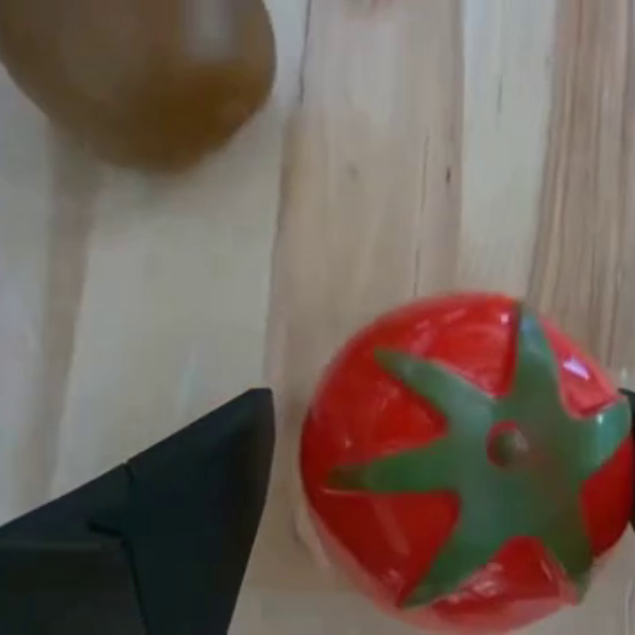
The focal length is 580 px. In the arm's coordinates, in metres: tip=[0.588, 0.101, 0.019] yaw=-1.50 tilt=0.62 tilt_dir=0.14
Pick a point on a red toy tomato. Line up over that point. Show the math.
Red toy tomato: pixel (464, 461)
Spot straight below the gripper: (455, 413)
Offset right in the image ≈ 0.000 m
Offset up in the image ≈ -0.009 m
Image right, in the arm's axes = (cos(yaw), sin(yaw)) = (cos(-1.50), sin(-1.50)) = (0.071, -0.997)
Image up, in the arm's axes = (-sin(yaw), cos(yaw)) = (0.997, 0.071)
Move = offset right · image right + offset up · image up = 0.000 · (0.071, -0.997) + (-0.009) · (0.997, 0.071) = (-0.009, -0.001) m
Goal = tip + move = (0.588, 0.101) + (-0.009, -0.001) = (0.579, 0.100) m
Length of the move = √((-0.009)² + (-0.001)²) = 0.009 m
Already lined up (within 0.02 m)? 0.009 < 0.02, so yes
